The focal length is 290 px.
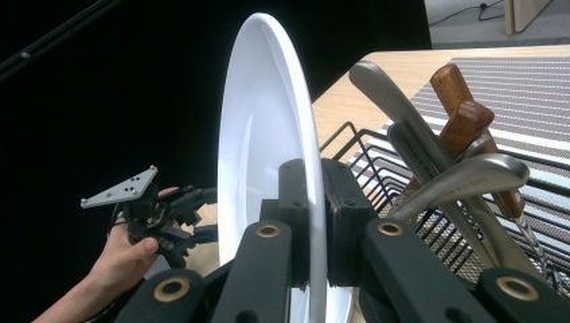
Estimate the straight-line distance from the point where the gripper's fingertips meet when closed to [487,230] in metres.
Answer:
0.126

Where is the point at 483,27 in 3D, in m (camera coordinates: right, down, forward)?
(1.123, -0.761, 1.639)

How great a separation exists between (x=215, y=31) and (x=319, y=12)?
0.537 metres

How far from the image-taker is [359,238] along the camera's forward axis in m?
0.079

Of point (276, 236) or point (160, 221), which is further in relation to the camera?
point (160, 221)

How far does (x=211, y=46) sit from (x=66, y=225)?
2.956 ft

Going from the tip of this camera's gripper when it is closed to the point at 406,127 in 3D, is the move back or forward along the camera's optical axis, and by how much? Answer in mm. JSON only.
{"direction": "forward", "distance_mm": 44}

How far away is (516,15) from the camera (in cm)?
141.6

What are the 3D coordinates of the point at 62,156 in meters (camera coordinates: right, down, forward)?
(-0.801, -0.019, 1.043)

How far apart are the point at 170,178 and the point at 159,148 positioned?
0.450 ft

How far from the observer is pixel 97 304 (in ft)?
1.246

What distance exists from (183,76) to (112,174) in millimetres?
480

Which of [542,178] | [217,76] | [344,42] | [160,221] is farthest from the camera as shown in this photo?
[344,42]

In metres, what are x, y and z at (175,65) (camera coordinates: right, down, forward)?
(-0.437, -0.386, 1.161)

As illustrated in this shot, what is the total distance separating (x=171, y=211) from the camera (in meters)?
0.410

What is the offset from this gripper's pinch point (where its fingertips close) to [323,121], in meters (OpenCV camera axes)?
(0.067, -0.087, 0.469)

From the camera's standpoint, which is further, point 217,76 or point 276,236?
point 217,76

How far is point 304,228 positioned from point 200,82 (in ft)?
4.115

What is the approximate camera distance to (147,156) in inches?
46.78

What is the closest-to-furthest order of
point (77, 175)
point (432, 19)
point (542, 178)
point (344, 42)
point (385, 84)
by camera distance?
1. point (385, 84)
2. point (542, 178)
3. point (77, 175)
4. point (344, 42)
5. point (432, 19)

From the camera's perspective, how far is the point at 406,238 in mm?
70

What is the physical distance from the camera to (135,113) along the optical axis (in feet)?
3.702

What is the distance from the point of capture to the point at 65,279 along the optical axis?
114.5 centimetres

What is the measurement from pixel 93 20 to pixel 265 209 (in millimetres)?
1211

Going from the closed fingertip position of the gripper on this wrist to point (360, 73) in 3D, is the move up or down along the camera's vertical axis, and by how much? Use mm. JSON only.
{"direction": "up", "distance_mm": 55}

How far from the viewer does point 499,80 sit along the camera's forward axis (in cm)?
41.7

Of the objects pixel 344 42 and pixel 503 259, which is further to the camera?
pixel 344 42
